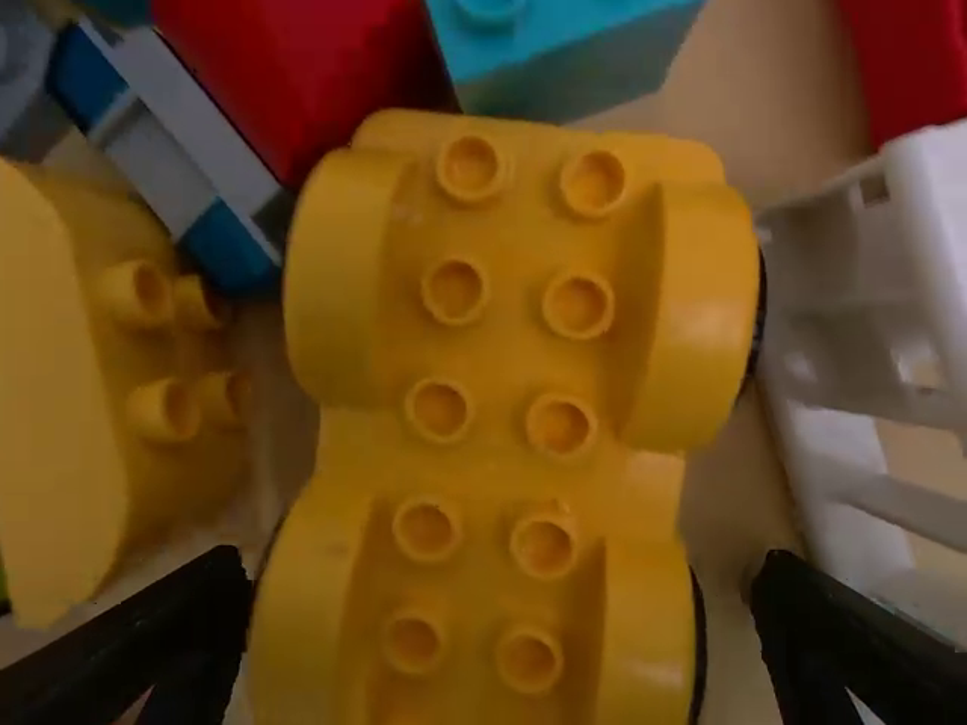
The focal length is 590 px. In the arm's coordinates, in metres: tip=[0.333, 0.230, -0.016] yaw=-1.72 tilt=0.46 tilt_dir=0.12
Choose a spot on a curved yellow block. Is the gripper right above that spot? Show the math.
Curved yellow block: at (115, 453)
Spot straight below the gripper: (499, 582)
Offset right in the picture ~ -0.045 m
Offset up in the picture ~ 0.024 m
Picture right, in the arm's axes = (cos(yaw), sin(yaw)) = (cos(-1.72), sin(-1.72)) = (-0.149, -0.989)
Picture up, in the arm's axes = (-sin(yaw), cos(yaw)) = (0.989, -0.149)
Move = offset right * picture right + offset up * picture up = -0.045 * (-0.149, -0.989) + 0.024 * (0.989, -0.149) = (0.030, 0.041) m
Target = tip + move = (0.333, 0.230) + (0.030, 0.041) = (0.363, 0.271) m
Distance to move = sqrt(0.030**2 + 0.041**2) = 0.051 m
Lined up (within 0.02 m)? 0.051 >= 0.02, so no
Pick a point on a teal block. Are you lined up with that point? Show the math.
Teal block: at (555, 61)
Spot straight below the gripper: (499, 582)
Offset right in the picture ~ 0.009 m
Offset up in the picture ~ 0.073 m
Picture right, in the arm's axes = (cos(yaw), sin(yaw)) = (cos(-1.72), sin(-1.72)) = (-0.149, -0.989)
Picture up, in the arm's axes = (-sin(yaw), cos(yaw)) = (0.989, -0.149)
Move = offset right * picture right + offset up * picture up = 0.009 * (-0.149, -0.989) + 0.073 * (0.989, -0.149) = (0.071, -0.020) m
Target = tip + move = (0.333, 0.230) + (0.071, -0.020) = (0.404, 0.210) m
Distance to move = sqrt(0.071**2 + (-0.020)**2) = 0.074 m
Lined up (within 0.02 m)? 0.074 >= 0.02, so no
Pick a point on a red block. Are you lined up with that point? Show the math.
Red block: at (296, 71)
Spot straight below the gripper: (499, 582)
Offset right in the picture ~ -0.024 m
Offset up in the picture ~ 0.073 m
Picture right, in the arm's axes = (cos(yaw), sin(yaw)) = (cos(-1.72), sin(-1.72)) = (-0.149, -0.989)
Picture up, in the arm's axes = (-sin(yaw), cos(yaw)) = (0.989, -0.149)
Move = offset right * picture right + offset up * picture up = -0.024 * (-0.149, -0.989) + 0.073 * (0.989, -0.149) = (0.076, 0.013) m
Target = tip + move = (0.333, 0.230) + (0.076, 0.013) = (0.409, 0.243) m
Distance to move = sqrt(0.076**2 + 0.013**2) = 0.077 m
Lined up (within 0.02 m)? 0.077 >= 0.02, so no
